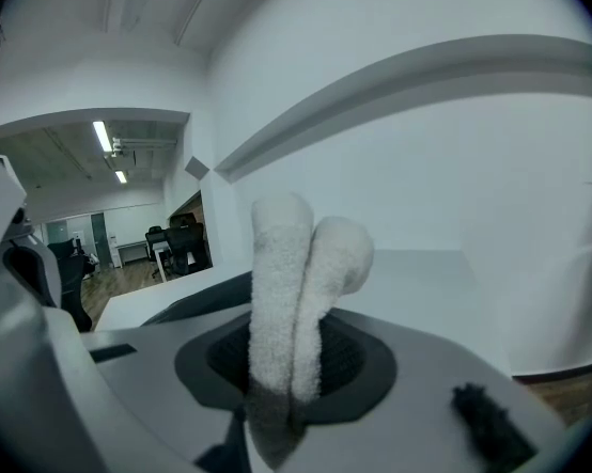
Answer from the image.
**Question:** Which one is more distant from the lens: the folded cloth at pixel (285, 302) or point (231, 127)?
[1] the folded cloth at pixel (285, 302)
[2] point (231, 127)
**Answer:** [2]

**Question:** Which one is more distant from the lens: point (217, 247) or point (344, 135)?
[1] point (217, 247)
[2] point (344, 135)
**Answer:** [1]

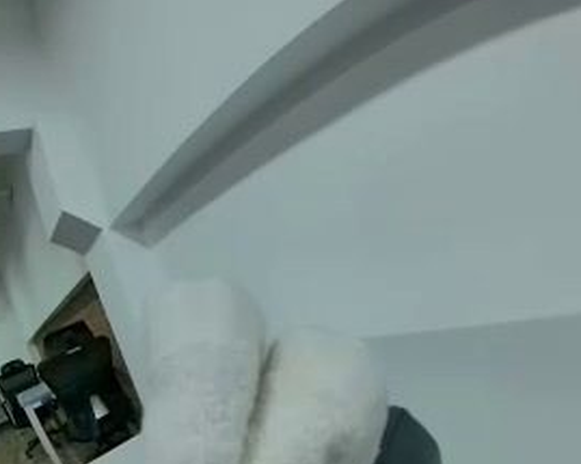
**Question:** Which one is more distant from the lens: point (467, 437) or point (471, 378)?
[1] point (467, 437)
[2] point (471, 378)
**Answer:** [2]

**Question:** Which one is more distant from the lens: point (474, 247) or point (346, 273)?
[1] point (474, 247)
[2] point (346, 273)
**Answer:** [2]

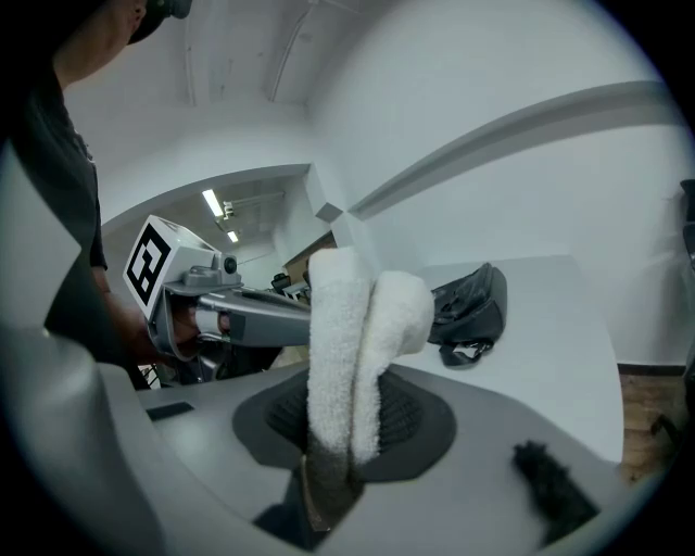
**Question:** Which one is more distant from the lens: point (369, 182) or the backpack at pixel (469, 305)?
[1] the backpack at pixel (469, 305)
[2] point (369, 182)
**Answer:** [2]

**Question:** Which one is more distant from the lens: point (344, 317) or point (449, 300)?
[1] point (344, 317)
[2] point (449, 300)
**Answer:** [2]

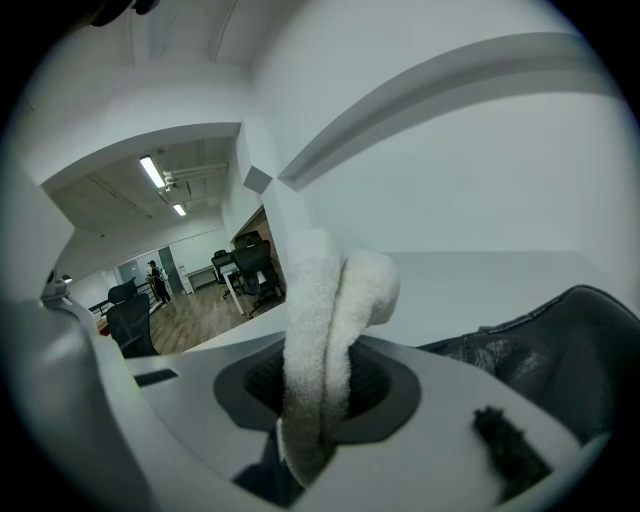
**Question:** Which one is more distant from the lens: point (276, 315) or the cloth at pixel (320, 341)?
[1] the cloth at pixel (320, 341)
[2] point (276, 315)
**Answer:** [2]

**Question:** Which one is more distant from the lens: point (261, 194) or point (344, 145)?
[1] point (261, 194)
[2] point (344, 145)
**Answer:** [1]

